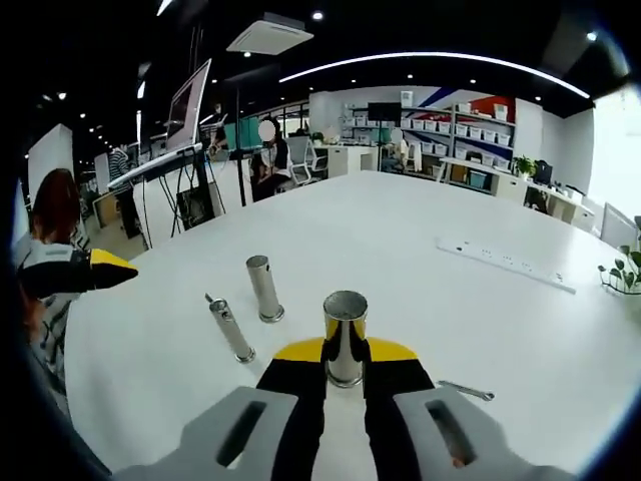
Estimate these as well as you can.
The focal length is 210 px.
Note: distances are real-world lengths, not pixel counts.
the spot at pixel (177, 332) to the spot at pixel (324, 244) dist: 9.4 inches
range offset the spot at pixel (322, 101) behind the spot at pixel (256, 269): 188.3 inches
farther one between the spot at pixel (426, 135) and the spot at pixel (481, 310): the spot at pixel (426, 135)
point-to-point distance the spot at pixel (338, 213)–the spot at pixel (481, 310): 12.9 inches
Distance (the spot at pixel (322, 101), the spot at pixel (426, 135)): 117.1 inches
viewer distance to the spot at pixel (324, 244): 12.9 inches
the spot at pixel (177, 332)/the spot at pixel (338, 213) closer to camera: the spot at pixel (177, 332)
